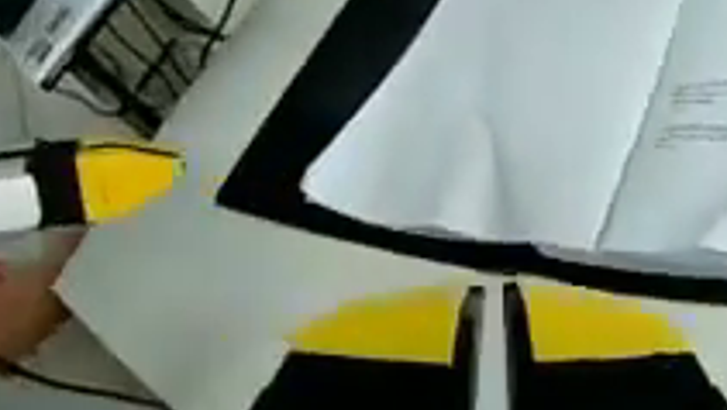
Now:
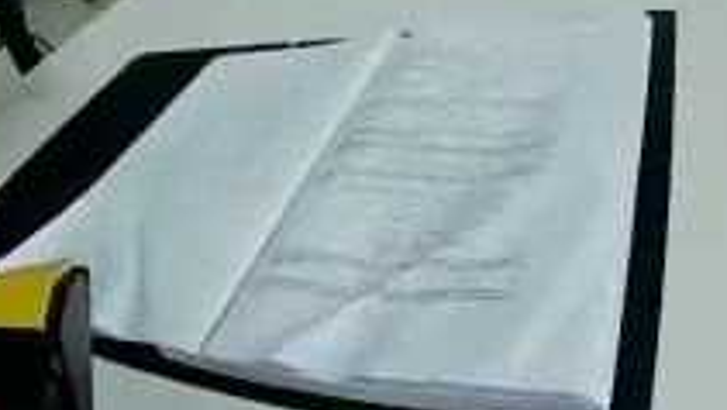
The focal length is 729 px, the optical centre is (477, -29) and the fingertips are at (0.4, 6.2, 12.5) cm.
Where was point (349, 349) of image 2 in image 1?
out of view
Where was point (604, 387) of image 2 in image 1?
out of view
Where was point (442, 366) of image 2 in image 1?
out of view
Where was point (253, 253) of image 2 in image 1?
[643, 98]
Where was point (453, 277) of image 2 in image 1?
out of view
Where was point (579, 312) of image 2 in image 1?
out of view
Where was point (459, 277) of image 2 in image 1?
out of view
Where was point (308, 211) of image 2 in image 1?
[706, 29]
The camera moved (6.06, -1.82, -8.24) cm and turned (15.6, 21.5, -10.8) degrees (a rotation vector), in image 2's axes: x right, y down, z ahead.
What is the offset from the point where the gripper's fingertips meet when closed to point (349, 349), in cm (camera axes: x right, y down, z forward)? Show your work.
Same point in image 1: out of view, so can't triangulate
Depth by eye ≈ 27.2 cm
Right of the camera ≈ -5.3 cm
Down from the camera ≈ 15.8 cm
Offset = (right, down, depth) − fingertips = (-5.3, 15.8, 27.2) − (0.4, 6.2, 12.5) = (-5.7, 9.6, 14.7) cm
Between the fingers? no
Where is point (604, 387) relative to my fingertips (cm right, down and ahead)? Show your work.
Same point in image 1: out of view, so can't triangulate
Depth by eye ≈ 23.3 cm
Right of the camera ≈ 4.7 cm
Down from the camera ≈ 15.3 cm
Offset = (right, down, depth) − fingertips = (4.7, 15.3, 23.3) − (0.4, 6.2, 12.5) = (4.3, 9.1, 10.8) cm
Between the fingers? no
